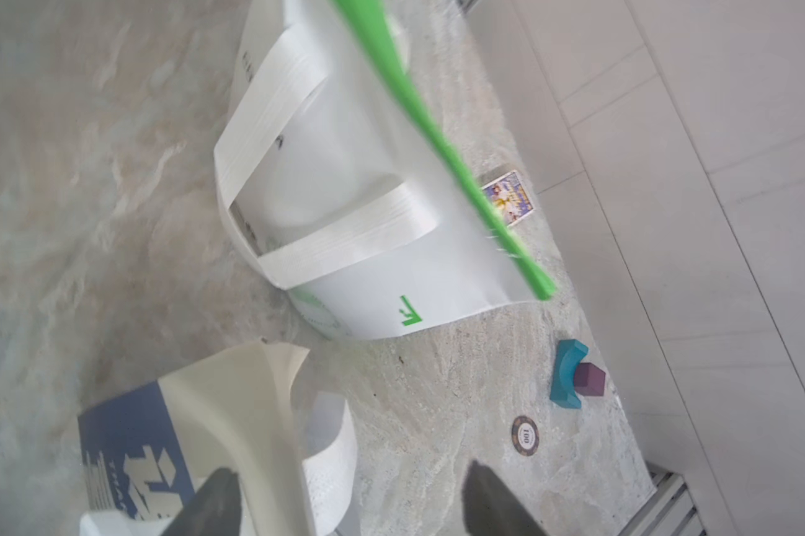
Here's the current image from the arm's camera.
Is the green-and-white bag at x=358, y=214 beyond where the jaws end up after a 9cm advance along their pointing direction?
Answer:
Yes
